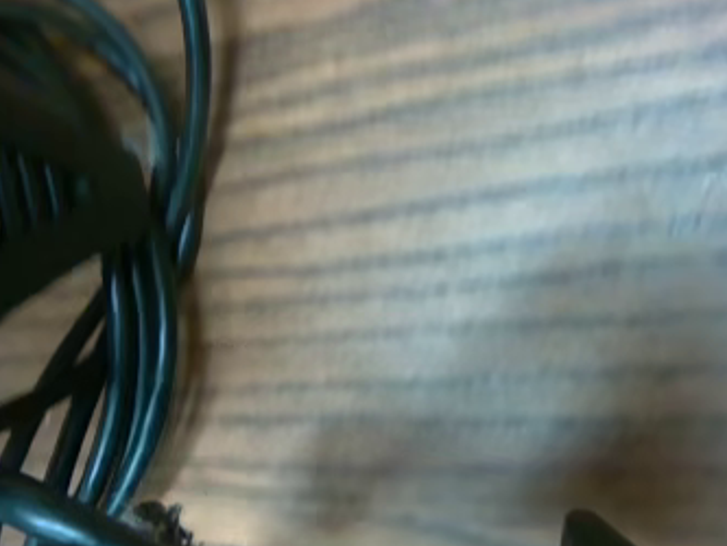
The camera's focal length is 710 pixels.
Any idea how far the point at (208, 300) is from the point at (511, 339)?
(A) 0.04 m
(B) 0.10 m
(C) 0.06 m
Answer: C
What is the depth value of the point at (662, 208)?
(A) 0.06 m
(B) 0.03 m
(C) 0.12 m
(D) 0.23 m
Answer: C
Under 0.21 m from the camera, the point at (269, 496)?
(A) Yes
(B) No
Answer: A
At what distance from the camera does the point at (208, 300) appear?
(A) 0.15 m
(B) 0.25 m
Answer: A
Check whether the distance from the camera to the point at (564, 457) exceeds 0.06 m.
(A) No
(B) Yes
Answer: B
